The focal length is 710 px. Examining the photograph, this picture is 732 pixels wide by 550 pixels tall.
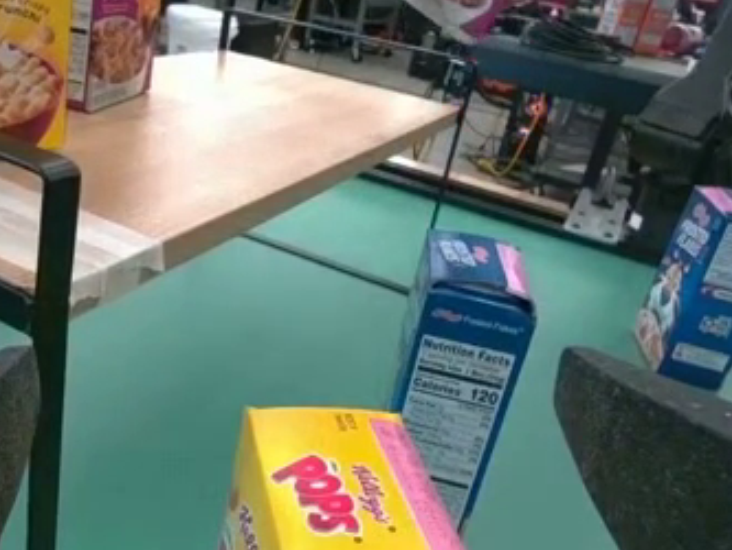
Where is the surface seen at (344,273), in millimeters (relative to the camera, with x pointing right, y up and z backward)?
(-20, 1, -582)

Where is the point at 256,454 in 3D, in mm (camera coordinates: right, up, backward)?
(-27, -43, -172)

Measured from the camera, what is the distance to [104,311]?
448 mm

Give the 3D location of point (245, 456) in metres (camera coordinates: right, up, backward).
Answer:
(-0.031, -0.046, -0.180)

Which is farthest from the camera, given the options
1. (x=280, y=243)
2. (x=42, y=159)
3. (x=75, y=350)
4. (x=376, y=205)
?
(x=376, y=205)

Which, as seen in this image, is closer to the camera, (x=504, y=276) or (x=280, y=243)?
(x=504, y=276)

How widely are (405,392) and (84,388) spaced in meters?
0.18

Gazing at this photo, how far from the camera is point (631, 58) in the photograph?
1.37m

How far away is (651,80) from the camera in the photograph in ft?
3.77

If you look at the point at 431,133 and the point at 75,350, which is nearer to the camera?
the point at 75,350

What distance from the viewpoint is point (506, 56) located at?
1191 millimetres

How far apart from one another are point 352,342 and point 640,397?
15.59 inches

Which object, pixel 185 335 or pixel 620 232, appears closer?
pixel 185 335

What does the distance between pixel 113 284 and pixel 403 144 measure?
244 millimetres

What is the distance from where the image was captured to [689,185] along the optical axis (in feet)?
2.30

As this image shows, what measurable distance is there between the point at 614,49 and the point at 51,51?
1236mm

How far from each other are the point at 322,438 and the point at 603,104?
108.5cm

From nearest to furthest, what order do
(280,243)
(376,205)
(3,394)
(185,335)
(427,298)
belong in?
(3,394) → (427,298) → (185,335) → (280,243) → (376,205)

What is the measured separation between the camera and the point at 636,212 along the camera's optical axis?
75.0 centimetres

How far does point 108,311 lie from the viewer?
1.472 feet

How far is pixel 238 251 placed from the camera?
1.898 ft

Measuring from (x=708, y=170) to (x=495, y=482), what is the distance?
427 mm

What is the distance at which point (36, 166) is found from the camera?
14.8 cm
